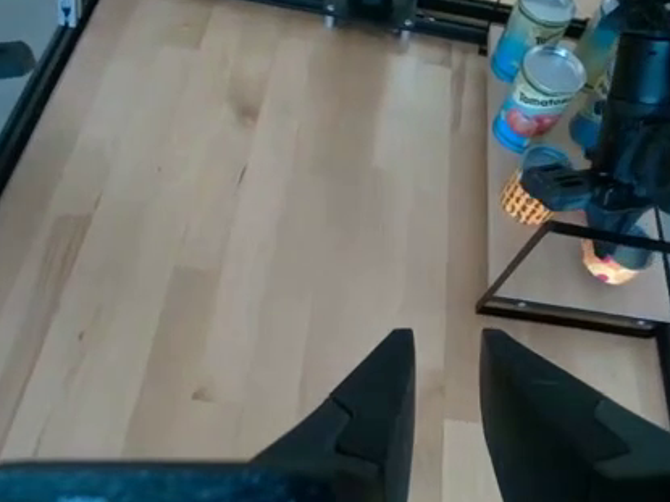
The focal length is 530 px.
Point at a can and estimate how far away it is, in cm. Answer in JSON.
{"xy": [551, 78], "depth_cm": 53.6}
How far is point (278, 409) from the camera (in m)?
0.48
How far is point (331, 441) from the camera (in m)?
0.06
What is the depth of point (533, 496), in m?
0.08
